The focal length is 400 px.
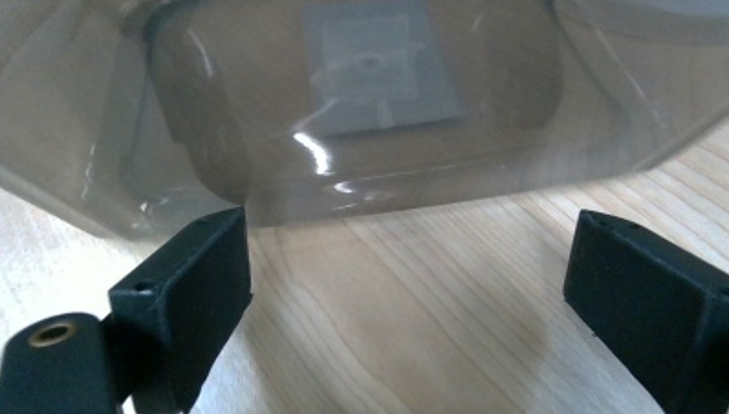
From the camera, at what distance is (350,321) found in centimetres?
10.6

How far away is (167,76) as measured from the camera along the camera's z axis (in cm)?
14.7

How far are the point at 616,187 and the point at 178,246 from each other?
12.9cm

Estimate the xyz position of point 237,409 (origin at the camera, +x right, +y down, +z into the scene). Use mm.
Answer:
(-31, 49, 96)

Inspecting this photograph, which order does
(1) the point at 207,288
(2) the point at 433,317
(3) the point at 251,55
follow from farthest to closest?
(3) the point at 251,55, (2) the point at 433,317, (1) the point at 207,288

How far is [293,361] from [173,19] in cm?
14.9

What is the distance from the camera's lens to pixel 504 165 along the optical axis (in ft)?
0.433

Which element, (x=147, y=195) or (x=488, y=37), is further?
(x=488, y=37)

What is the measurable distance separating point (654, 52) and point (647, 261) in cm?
13.8

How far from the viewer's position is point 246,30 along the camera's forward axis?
0.164m

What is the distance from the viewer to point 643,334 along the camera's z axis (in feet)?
0.223

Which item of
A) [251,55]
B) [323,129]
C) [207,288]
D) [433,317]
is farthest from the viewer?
[251,55]

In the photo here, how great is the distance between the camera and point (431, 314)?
10.7 centimetres

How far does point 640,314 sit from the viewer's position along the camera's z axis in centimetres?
6.8

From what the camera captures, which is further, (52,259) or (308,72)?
(308,72)

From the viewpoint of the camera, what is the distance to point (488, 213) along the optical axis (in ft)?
0.403

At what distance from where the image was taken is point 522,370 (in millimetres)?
100

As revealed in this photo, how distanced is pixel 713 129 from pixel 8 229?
0.235 metres

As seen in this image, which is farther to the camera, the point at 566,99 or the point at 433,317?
the point at 566,99

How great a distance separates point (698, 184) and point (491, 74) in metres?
0.078

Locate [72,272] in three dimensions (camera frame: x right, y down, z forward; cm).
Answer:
(-8.3, 1.9, 11.3)

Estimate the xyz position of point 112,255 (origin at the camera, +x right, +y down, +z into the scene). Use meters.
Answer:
(-0.072, 0.014, 0.114)

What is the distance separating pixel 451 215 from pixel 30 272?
123 mm
